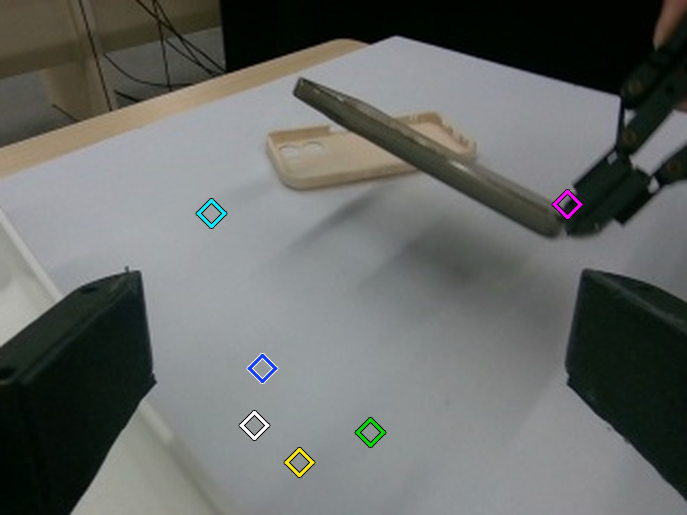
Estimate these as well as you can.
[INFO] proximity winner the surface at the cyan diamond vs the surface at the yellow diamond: The surface at the yellow diamond
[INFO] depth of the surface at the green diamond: 212 mm
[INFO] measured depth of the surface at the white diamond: 209 mm
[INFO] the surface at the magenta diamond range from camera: 222 mm
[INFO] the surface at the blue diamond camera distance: 233 mm
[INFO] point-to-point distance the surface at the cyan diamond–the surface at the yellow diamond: 191 mm
